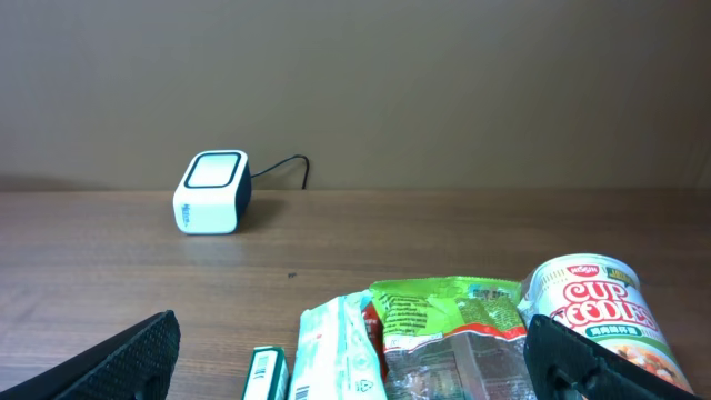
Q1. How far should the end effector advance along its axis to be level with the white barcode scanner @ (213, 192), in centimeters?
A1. 37.8 cm.

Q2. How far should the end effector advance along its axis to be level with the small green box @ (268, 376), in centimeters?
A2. 10.8 cm.

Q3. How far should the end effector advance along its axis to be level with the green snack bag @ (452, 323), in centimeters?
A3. 15.2 cm.

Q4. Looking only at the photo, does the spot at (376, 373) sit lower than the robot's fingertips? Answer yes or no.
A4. Yes.

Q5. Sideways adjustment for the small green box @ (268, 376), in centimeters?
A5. 6.0 cm to the left.

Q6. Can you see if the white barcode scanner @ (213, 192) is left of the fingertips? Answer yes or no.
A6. Yes.

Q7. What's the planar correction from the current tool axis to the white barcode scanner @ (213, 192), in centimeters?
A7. 19.2 cm to the left, 12.5 cm down.

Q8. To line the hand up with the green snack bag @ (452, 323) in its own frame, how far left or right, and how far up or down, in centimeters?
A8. 8.1 cm to the right, 14.2 cm down.

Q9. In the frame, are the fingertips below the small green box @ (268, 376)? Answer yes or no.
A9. No.

